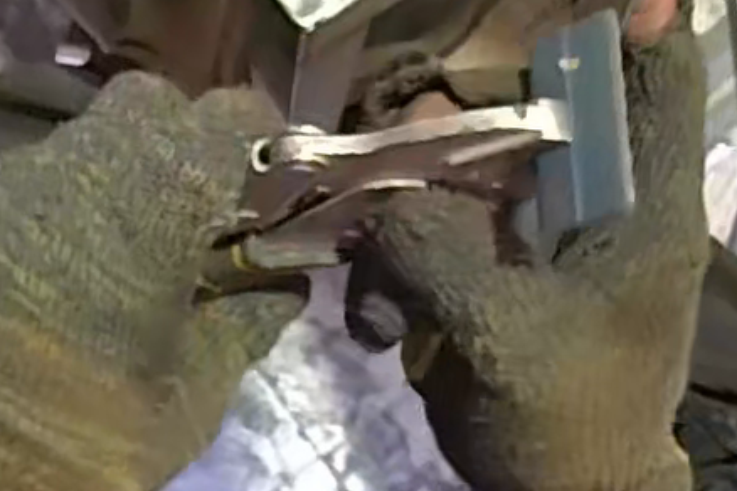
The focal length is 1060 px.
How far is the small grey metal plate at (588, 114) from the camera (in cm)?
24.5
